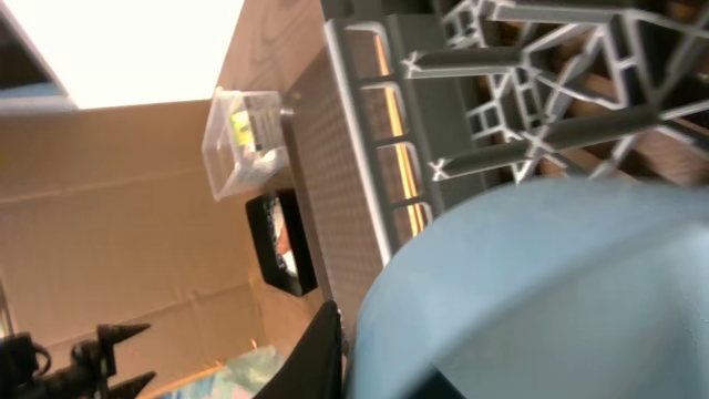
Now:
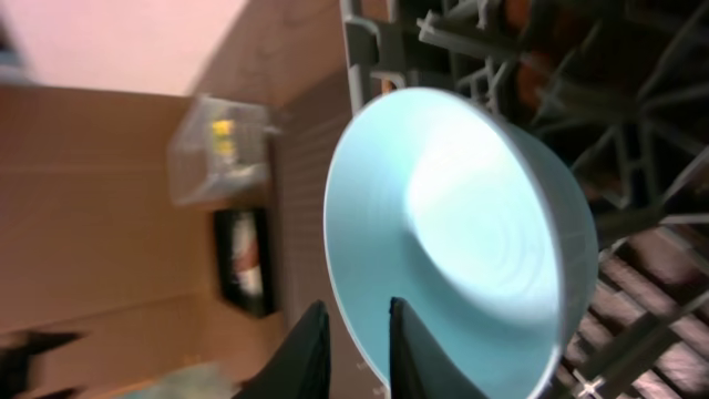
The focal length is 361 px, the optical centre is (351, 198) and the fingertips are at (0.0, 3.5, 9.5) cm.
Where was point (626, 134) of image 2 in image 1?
[613, 33]
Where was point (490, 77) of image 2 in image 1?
[472, 7]
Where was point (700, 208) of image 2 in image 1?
[703, 96]
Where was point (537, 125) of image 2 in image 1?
[523, 46]
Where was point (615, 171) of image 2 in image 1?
[606, 74]
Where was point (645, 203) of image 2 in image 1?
[641, 102]
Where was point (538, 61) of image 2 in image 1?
out of view
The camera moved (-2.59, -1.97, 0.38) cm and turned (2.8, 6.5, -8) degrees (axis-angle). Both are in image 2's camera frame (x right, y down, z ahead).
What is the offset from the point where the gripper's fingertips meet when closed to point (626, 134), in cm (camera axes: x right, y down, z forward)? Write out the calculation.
Match in image 1: (613, 33)
Lens distortion: small
With the camera's turn undone = (613, 33) rotated by (-2.8, -6.5, 8) degrees = (568, 96)
Parallax in x = 568 − 626 = -58 px
Pixels from centre = 568 − 351 = 217 px
Depth = (focal length × move right − pixels from centre × move ahead) ÷ parallax = (361 × (-2.59) − 217 × 0.38) ÷ (-58) = (-934.99 − 82.46) ÷ (-58) = -1017.45 ÷ (-58) = 17.5 cm
Right of the camera ≈ 13.5 cm
Down from the camera ≈ -3.1 cm
Offset = (right, down, depth) − fingertips = (13.5, -3.1, 17.5) − (0.0, 3.5, 9.5) = (13.5, -6.6, 8.0) cm
Would the fingertips close on that exact spot? no
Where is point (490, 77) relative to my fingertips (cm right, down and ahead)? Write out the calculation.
Match in image 1: (472, 7)
Lens distortion: small
With the camera's turn undone = (472, 7) rotated by (-2.8, -6.5, 8) degrees = (448, 50)
Parallax in x = 448 − 490 = -42 px
Pixels from centre = 448 − 351 = 97 px
Depth = (focal length × move right − pixels from centre × move ahead) ÷ parallax = (361 × (-2.59) − 97 × 0.38) ÷ (-42) = (-934.99 − 36.86) ÷ (-42) = -971.85 ÷ (-42) = 23.1 cm
Right of the camera = (x − centre x) × depth ÷ focal length = (490 − 351) × 23.1 ÷ 361 = 8.9 cm
Down from the camera = (y − centre y) × depth ÷ focal length = (77 − 198) × 23.1 ÷ 361 = -7.7 cm
Offset = (right, down, depth) − fingertips = (8.9, -7.7, 23.1) − (0.0, 3.5, 9.5) = (8.9, -11.2, 13.6) cm
Would the fingertips close on that exact spot? no
